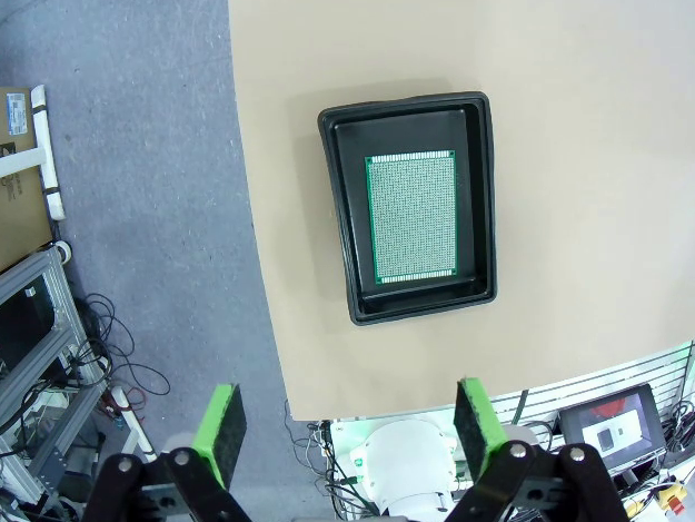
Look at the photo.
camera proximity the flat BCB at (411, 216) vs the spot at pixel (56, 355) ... The flat BCB at (411, 216).
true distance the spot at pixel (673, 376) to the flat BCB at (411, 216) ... 80.1 cm.
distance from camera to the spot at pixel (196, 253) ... 127.0 cm.
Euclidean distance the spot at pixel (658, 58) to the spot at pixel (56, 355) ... 162.2 cm.
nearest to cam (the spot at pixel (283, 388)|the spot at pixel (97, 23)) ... The spot at pixel (97, 23).
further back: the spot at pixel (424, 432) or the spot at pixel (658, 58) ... The spot at pixel (424, 432).
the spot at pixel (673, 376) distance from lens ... 66.1 cm.
